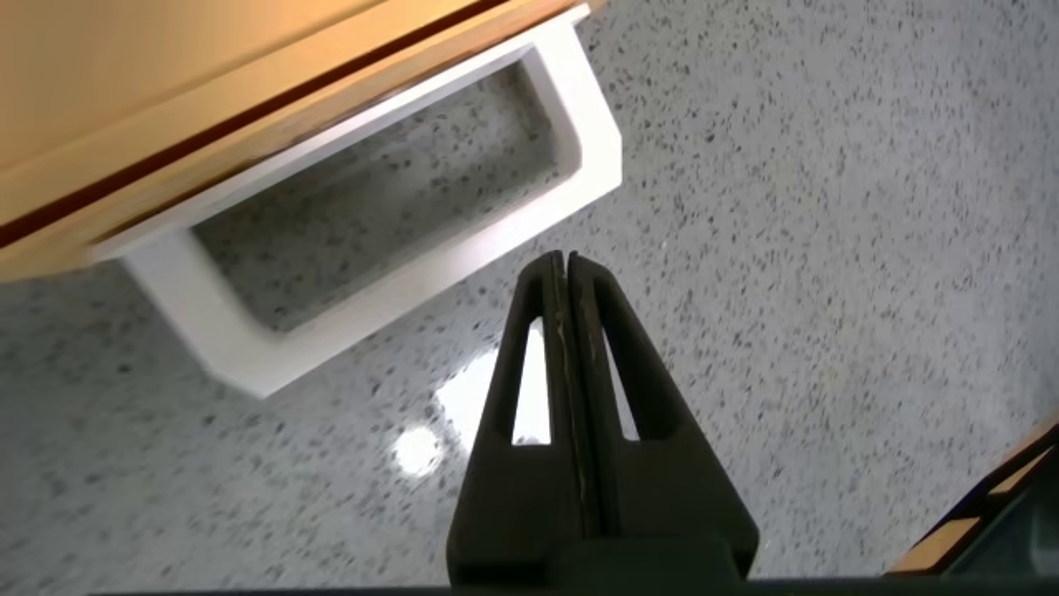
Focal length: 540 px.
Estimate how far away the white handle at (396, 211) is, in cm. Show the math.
Real size ≈ 14.4 cm
Endpoints: (173, 325), (607, 104)
Size in pixels = √((607 - 173)² + (325 - 104)²) = 487 px
Distance = focal length · real size / size in pixels = 540 · 14.4 / 487 = 16.0 cm
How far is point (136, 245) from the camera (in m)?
0.133
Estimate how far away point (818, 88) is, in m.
0.255
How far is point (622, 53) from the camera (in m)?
0.221
